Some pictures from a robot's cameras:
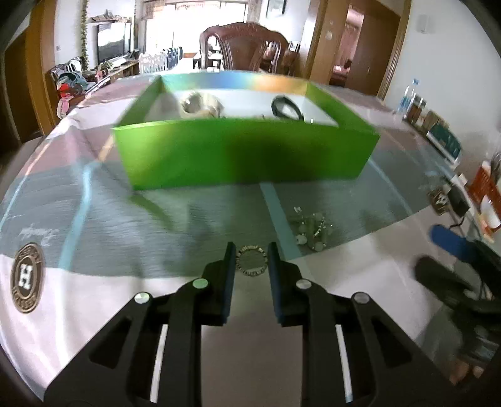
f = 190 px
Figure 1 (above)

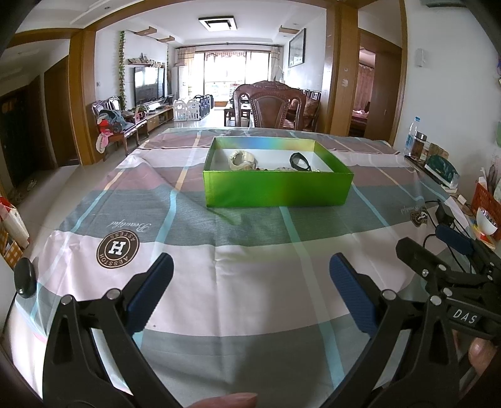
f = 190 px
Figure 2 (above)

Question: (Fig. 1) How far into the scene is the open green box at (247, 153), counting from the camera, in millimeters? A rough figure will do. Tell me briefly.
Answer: Approximately 167 mm.

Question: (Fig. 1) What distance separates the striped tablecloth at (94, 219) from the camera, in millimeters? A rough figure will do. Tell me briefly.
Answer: About 138 mm.

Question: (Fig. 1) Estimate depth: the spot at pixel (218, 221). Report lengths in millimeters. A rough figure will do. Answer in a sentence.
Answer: The spot at pixel (218, 221) sits about 162 mm away.

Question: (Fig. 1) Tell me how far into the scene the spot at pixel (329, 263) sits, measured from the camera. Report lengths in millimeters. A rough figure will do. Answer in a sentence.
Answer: It's 148 mm away.

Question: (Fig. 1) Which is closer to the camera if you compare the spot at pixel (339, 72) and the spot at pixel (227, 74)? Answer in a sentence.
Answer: That would be the spot at pixel (227, 74).

